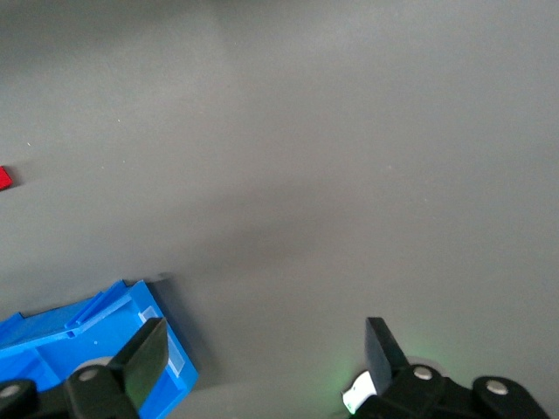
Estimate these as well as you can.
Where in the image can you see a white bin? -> not in the image
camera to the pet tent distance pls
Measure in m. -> pet tent not found
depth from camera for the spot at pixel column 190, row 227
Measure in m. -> 0.63 meters
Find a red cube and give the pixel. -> column 3, row 178
